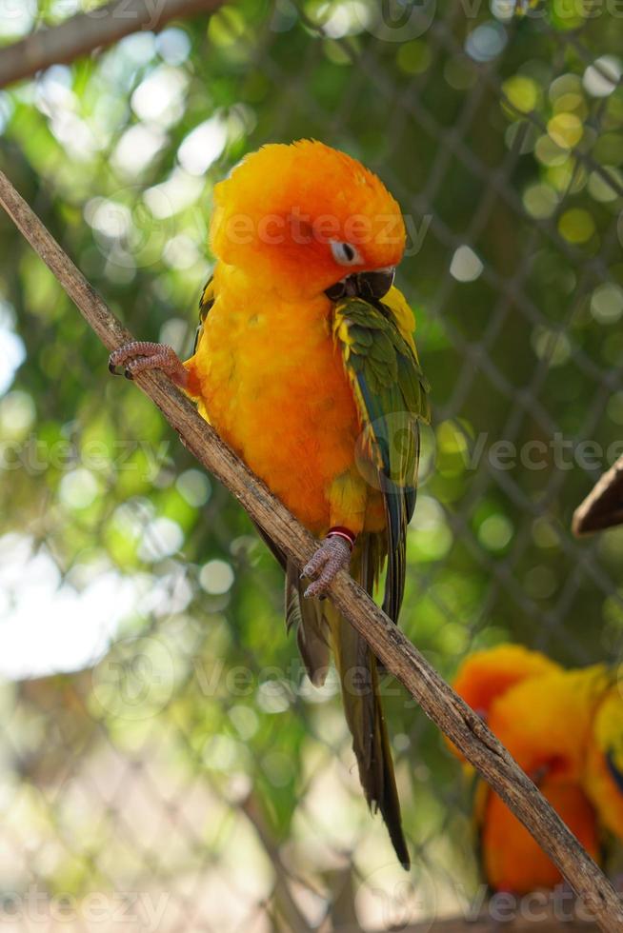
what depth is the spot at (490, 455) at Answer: 0.769 m.
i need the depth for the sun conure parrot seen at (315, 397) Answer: 0.568 m.
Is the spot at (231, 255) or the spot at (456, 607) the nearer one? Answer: The spot at (231, 255).
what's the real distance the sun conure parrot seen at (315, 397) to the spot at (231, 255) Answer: 0.062 m.
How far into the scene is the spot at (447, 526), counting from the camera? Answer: 0.781 m.
